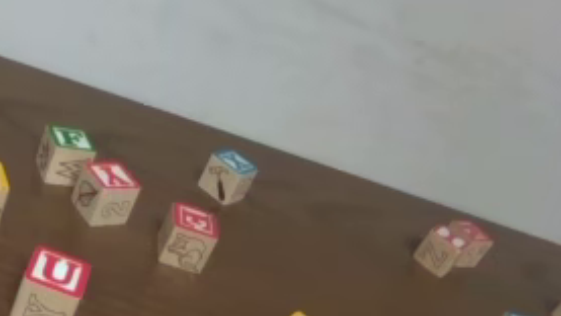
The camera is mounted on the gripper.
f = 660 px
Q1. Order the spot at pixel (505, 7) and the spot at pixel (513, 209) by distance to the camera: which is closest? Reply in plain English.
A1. It looks like the spot at pixel (505, 7) is nearer.

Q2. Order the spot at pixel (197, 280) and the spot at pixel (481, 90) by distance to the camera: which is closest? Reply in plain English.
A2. It looks like the spot at pixel (197, 280) is nearer.

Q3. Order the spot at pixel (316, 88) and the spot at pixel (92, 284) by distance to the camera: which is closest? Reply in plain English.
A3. It looks like the spot at pixel (92, 284) is nearer.

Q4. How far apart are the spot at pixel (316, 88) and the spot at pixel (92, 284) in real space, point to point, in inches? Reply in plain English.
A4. Around 13.6 inches, point to point.

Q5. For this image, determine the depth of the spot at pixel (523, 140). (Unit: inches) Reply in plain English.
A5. Looks like 28.5 inches.

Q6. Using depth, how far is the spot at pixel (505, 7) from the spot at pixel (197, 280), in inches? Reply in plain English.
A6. Around 15.9 inches, point to point.

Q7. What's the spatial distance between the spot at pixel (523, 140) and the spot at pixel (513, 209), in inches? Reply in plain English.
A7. About 3.3 inches.

